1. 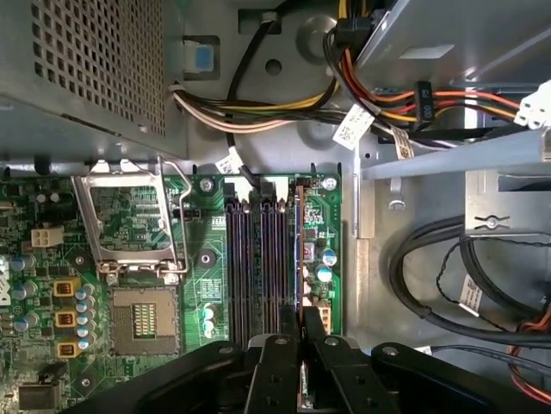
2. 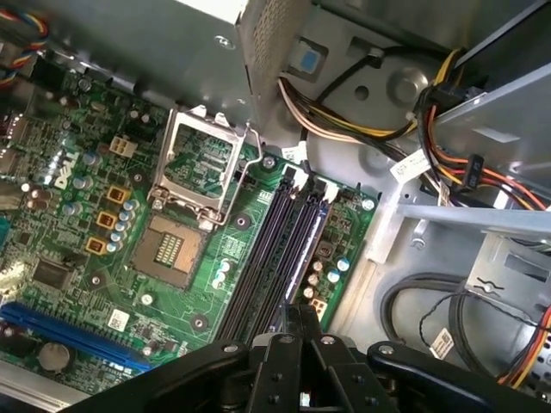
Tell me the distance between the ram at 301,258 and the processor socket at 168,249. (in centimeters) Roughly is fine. distance from the ram at 301,258 to the processor socket at 168,249 is roughly 9 centimetres
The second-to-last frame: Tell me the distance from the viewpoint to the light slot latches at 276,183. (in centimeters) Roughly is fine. The range from the camera to the light slot latches at 276,183 is 18 centimetres.
